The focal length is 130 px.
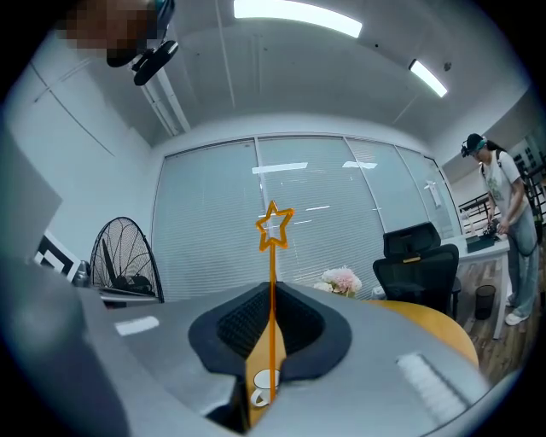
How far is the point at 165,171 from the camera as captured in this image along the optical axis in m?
1.154

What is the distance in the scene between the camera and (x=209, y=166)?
1179mm

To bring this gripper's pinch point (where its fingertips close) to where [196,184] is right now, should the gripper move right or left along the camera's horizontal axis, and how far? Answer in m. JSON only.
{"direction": "left", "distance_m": 0.727}

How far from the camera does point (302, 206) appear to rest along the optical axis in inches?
42.64

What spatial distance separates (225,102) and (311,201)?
75.46 inches

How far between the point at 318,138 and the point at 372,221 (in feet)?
3.604

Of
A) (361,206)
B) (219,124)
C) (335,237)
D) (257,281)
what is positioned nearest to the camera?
(257,281)

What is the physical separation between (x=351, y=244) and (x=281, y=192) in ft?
2.473

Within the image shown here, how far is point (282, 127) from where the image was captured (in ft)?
4.480

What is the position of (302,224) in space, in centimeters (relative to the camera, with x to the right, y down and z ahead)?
(23.8, 5.4, 103.6)

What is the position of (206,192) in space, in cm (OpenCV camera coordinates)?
(-61.4, -22.9, 109.3)

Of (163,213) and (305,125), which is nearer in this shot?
(163,213)

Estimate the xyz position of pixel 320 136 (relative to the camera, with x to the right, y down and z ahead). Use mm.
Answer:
(566, -979, 1354)

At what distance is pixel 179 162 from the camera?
1188 millimetres

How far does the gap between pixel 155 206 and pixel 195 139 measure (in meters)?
0.892

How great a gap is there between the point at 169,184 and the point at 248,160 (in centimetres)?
86.7

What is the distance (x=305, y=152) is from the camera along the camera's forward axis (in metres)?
1.268

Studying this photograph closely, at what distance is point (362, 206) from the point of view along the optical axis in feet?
3.663

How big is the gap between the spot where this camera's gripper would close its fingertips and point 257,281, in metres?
0.907

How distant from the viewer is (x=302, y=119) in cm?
143.8

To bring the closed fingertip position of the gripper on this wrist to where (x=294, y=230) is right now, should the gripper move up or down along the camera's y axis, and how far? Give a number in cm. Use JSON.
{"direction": "down", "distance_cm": 5.4}

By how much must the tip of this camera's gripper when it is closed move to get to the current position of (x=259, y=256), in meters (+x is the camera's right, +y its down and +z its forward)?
(-0.095, 0.243, 0.847)

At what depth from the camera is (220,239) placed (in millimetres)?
980

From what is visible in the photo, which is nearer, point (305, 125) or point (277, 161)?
point (277, 161)

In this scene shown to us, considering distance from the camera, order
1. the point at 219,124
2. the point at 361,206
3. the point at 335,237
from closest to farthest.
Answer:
the point at 335,237
the point at 361,206
the point at 219,124

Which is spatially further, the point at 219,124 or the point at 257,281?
the point at 219,124

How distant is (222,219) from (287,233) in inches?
21.60
